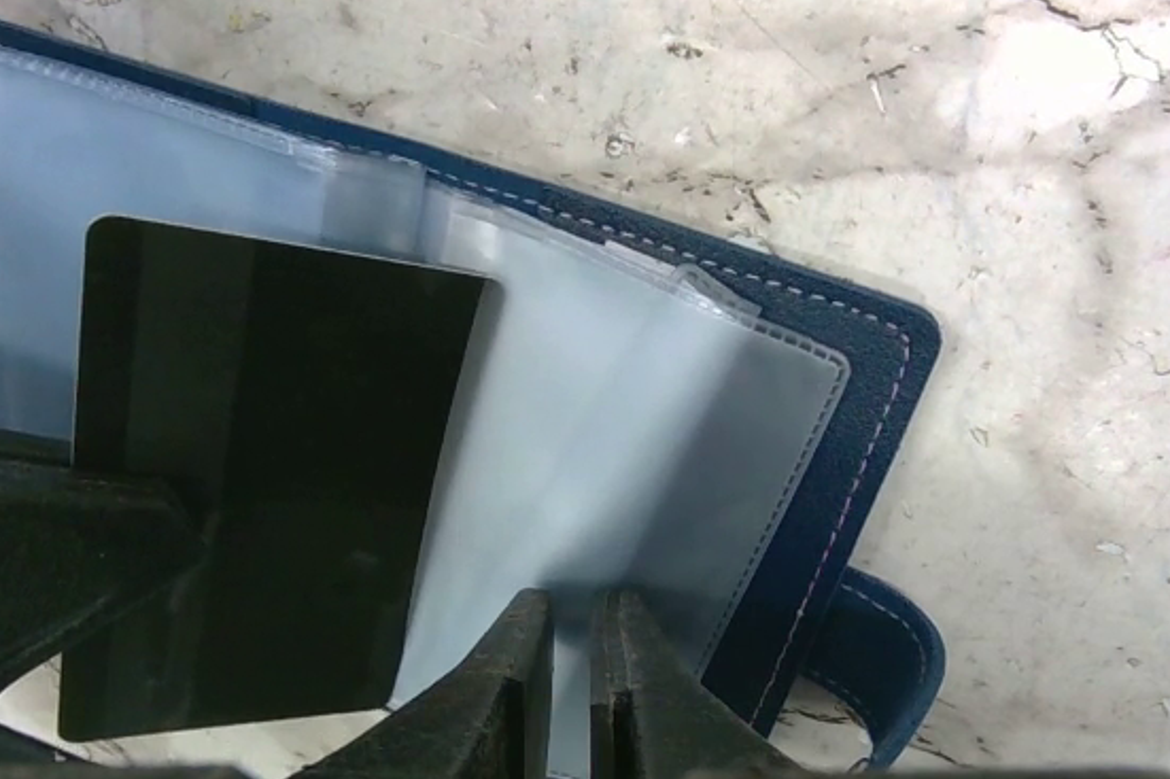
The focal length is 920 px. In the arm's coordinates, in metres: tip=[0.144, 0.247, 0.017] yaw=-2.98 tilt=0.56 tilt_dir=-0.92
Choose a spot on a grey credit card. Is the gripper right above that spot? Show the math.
Grey credit card: at (270, 351)
Spot straight below the gripper: (590, 588)
Gap right in the image ≈ -0.038 m
Gap up in the image ≈ 0.044 m
Image right, in the arm's axes = (cos(yaw), sin(yaw)) = (cos(-2.98), sin(-2.98)) = (-0.987, -0.161)
Image up, in the arm's axes = (-sin(yaw), cos(yaw)) = (0.161, -0.987)
Move = gap right * image right + gap up * image up = -0.038 * (-0.987, -0.161) + 0.044 * (0.161, -0.987) = (0.045, -0.037) m
Target = tip + move = (0.144, 0.247) + (0.045, -0.037) = (0.189, 0.210) m
Distance to move = sqrt(0.045^2 + (-0.037)^2) = 0.058 m
Lined up (within 0.02 m)? 0.058 >= 0.02, so no
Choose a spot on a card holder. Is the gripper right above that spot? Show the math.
Card holder: at (788, 612)
Spot straight below the gripper: (590, 588)
Gap right in the image ≈ 0.034 m
Gap up in the image ≈ 0.003 m
Image right, in the arm's axes = (cos(yaw), sin(yaw)) = (cos(-2.98), sin(-2.98)) = (-0.987, -0.161)
Image up, in the arm's axes = (-sin(yaw), cos(yaw)) = (0.161, -0.987)
Move = gap right * image right + gap up * image up = 0.034 * (-0.987, -0.161) + 0.003 * (0.161, -0.987) = (-0.033, -0.008) m
Target = tip + move = (0.144, 0.247) + (-0.033, -0.008) = (0.111, 0.239) m
Distance to move = sqrt((-0.033)^2 + (-0.008)^2) = 0.034 m
Lined up (within 0.02 m)? 0.034 >= 0.02, so no
